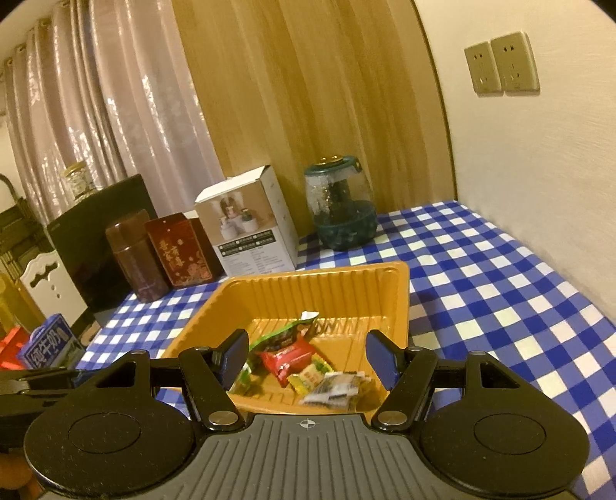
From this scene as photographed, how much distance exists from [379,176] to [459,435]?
609mm

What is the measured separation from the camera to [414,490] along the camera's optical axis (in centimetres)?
3.5

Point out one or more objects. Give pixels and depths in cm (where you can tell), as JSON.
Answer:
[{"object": "orange plastic tray", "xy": [392, 292]}, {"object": "red packet", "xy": [290, 356], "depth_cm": 30.3}]

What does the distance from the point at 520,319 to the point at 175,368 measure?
0.352 metres

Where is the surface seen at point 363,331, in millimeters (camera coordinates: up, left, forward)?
(-81, -70, 346)

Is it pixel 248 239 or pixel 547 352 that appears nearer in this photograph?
pixel 547 352

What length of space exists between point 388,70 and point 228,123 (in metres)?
0.354

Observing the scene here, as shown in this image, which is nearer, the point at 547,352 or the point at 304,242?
the point at 547,352

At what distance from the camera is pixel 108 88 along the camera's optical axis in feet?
3.595

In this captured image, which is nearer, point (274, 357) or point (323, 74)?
point (274, 357)

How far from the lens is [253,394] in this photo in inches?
11.75

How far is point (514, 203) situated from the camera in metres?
0.386

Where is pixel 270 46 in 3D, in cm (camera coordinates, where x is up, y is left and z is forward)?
(44.4, 7.6, 45.5)

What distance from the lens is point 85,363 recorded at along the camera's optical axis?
422mm

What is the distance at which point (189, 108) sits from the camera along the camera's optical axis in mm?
1244

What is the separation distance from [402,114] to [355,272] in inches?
15.69

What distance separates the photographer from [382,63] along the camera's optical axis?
0.474 m

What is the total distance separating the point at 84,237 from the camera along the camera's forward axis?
727 mm
